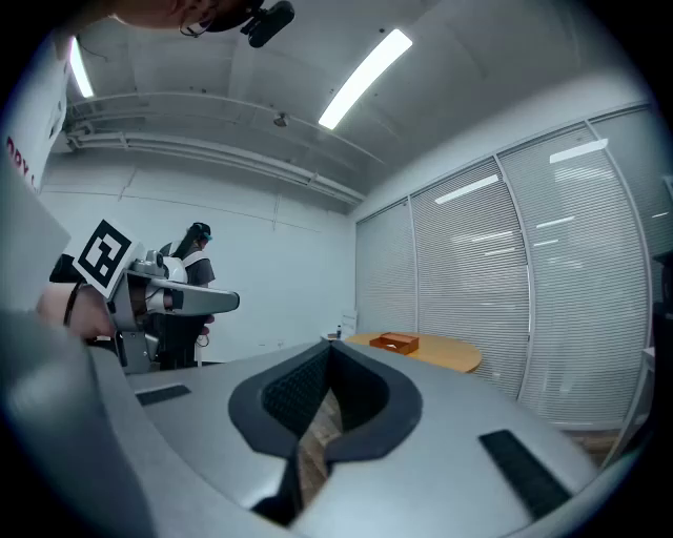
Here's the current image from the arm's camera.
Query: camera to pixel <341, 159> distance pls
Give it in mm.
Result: 2501
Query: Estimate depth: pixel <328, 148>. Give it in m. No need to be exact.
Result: 2.46
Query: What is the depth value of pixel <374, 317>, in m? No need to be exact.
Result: 2.19
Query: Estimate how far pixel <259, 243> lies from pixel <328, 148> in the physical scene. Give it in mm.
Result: 2041
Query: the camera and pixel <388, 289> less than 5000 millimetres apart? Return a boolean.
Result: True
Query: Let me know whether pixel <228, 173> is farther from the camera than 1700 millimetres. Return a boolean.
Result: True
